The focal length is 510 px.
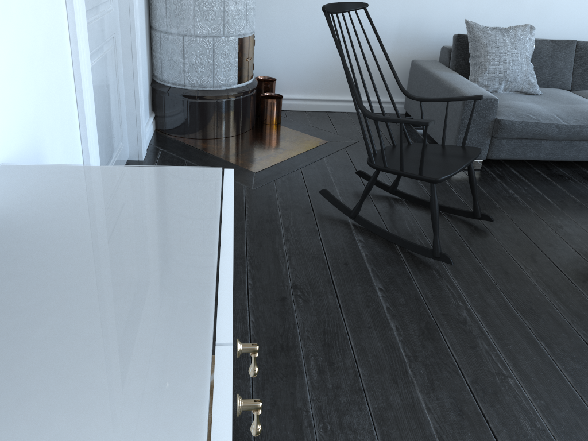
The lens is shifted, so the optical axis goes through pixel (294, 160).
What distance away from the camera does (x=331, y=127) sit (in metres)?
3.80

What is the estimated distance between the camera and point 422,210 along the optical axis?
8.78ft

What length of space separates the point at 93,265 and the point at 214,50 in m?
7.39

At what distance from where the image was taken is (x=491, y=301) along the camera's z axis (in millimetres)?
2012

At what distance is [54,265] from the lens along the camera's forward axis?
29.9 feet

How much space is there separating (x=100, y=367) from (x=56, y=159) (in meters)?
8.14

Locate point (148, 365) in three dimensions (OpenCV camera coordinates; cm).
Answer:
(-250, 353, 870)

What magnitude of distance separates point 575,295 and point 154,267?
852 cm

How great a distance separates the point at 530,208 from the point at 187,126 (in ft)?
7.07

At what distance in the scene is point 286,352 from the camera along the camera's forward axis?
5.54 feet

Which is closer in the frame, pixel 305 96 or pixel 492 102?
pixel 492 102

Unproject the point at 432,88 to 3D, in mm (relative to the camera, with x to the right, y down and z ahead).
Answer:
(956, -495, 3502)

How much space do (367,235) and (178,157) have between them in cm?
132

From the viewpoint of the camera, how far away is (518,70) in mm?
3440

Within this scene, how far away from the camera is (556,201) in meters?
2.88

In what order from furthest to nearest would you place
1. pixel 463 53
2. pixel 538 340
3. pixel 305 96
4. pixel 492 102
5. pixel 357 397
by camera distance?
pixel 305 96
pixel 463 53
pixel 492 102
pixel 538 340
pixel 357 397

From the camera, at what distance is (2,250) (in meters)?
8.91

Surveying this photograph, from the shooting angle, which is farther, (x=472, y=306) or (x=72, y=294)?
(x=72, y=294)

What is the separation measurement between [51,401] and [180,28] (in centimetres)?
746

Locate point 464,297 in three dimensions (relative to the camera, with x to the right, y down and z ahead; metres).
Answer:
(0.69, 0.55, 2.04)

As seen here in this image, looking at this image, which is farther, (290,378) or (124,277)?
(124,277)

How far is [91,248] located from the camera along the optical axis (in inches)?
372

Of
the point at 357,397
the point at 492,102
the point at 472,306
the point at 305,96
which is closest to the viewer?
the point at 357,397
